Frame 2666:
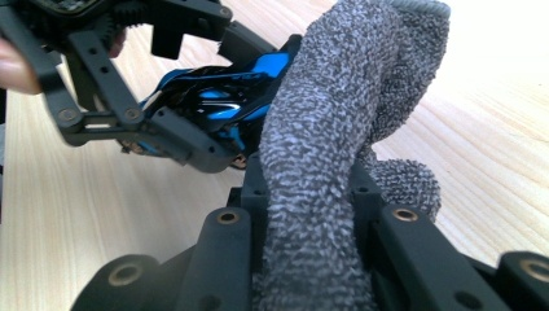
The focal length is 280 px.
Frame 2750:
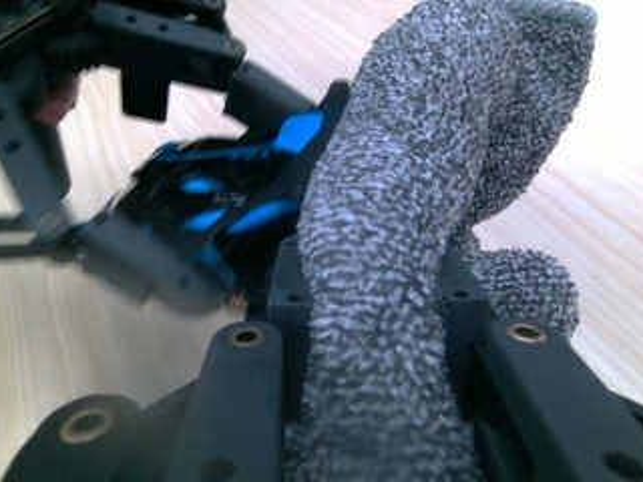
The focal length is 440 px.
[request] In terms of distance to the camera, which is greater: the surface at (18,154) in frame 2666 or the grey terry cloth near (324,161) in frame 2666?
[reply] the surface at (18,154) in frame 2666
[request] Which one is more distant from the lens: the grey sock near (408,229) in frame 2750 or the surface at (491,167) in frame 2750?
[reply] the surface at (491,167) in frame 2750
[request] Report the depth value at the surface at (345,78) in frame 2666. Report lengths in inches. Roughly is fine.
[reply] roughly 3 inches
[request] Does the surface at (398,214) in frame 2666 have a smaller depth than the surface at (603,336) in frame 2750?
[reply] yes
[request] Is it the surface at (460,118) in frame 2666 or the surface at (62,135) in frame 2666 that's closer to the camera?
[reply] the surface at (62,135) in frame 2666
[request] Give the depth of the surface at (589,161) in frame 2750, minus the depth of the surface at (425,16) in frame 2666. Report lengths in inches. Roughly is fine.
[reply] 5 inches
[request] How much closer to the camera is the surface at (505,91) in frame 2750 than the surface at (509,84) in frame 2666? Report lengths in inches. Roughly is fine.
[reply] 5 inches
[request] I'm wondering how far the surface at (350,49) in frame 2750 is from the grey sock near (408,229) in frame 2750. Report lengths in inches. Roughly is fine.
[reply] roughly 13 inches
